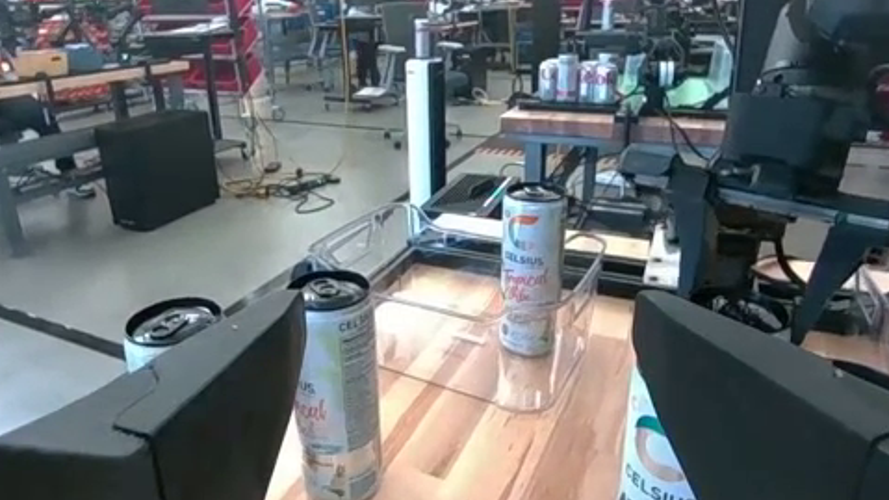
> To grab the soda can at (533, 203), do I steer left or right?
right
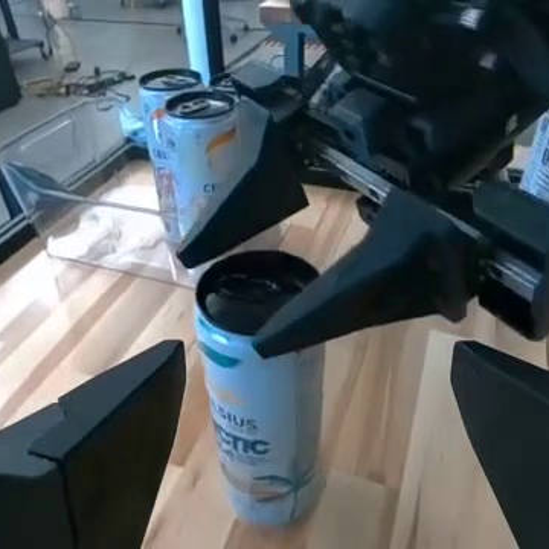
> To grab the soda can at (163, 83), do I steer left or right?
left
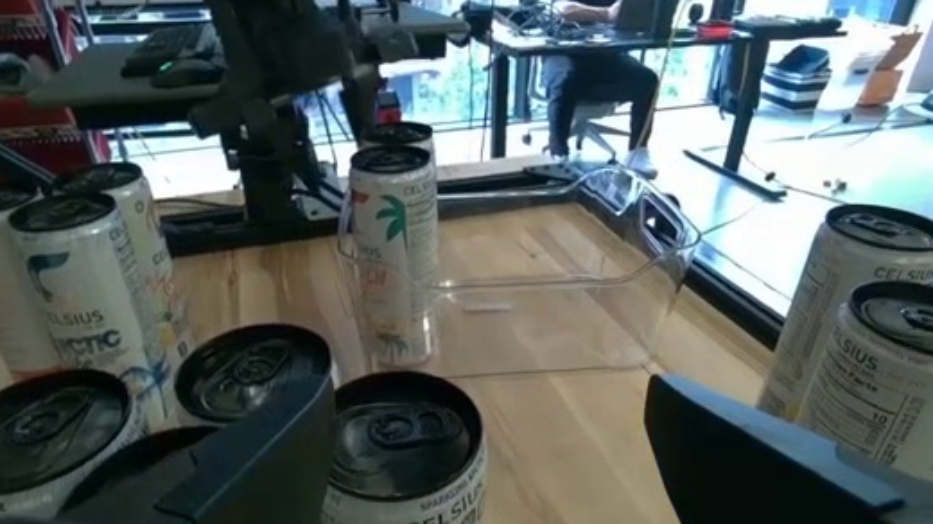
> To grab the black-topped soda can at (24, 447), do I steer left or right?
left
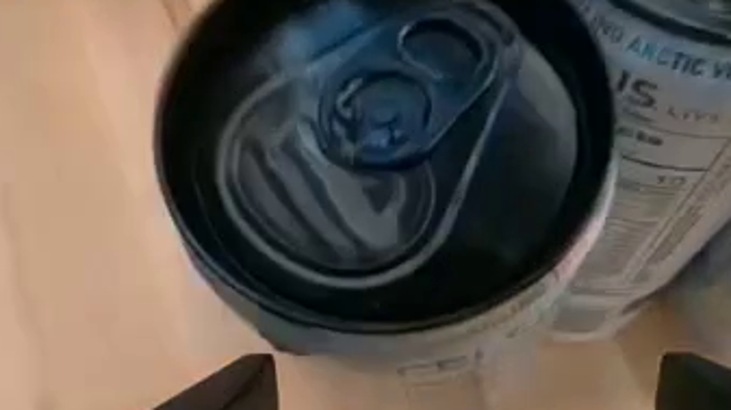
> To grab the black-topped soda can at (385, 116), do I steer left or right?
left
